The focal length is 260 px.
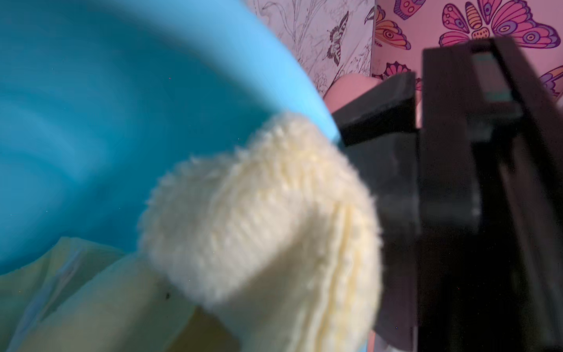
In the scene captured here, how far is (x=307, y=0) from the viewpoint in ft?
1.180

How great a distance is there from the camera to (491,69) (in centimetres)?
6.3

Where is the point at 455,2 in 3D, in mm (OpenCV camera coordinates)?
(347, -323, 474)

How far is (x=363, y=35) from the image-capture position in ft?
1.723

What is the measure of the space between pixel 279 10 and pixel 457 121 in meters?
0.333

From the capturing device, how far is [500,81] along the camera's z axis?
0.198ft

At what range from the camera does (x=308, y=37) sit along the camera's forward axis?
0.398 meters

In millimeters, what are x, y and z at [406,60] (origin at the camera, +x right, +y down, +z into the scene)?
(324, -281, 640)

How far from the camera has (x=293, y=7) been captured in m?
0.347

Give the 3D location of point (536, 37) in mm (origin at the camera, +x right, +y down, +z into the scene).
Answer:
(470, -238, 427)

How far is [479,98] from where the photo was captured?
6.0 cm

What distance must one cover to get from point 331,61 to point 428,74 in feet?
1.473

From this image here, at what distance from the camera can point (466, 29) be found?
49.5 centimetres

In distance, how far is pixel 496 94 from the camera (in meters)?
0.060
